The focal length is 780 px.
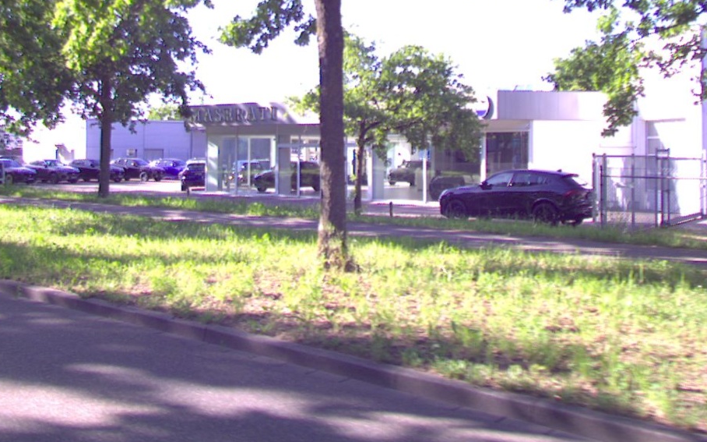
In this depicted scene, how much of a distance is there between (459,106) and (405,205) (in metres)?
16.4

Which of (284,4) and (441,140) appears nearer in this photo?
(284,4)

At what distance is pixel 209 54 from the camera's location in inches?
1038

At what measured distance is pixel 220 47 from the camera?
37.8 feet

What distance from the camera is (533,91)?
35.4 meters

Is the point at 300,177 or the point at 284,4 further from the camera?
the point at 300,177

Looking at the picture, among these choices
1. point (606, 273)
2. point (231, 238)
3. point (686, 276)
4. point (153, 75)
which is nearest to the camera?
point (686, 276)

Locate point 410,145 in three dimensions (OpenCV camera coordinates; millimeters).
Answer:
(1378, -1780, 18718)

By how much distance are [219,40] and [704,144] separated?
21012 mm

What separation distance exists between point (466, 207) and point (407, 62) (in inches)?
267

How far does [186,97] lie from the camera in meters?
26.7

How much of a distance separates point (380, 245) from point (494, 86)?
88.7ft

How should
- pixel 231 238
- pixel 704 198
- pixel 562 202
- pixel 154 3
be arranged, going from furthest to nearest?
pixel 704 198, pixel 562 202, pixel 231 238, pixel 154 3

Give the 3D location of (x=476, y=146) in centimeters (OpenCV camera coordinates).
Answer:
(276, -162, 1739)

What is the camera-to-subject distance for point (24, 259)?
10.9m

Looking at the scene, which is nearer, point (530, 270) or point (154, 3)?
point (530, 270)

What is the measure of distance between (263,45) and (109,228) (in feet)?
17.0

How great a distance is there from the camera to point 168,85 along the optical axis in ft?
80.1

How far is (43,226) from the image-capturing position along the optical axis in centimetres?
1566

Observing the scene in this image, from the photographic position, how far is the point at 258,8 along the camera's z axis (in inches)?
465

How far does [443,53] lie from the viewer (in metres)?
20.4

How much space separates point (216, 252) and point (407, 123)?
7857 millimetres

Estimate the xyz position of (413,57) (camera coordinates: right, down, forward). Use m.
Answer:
(1.41, -3.74, 18.07)
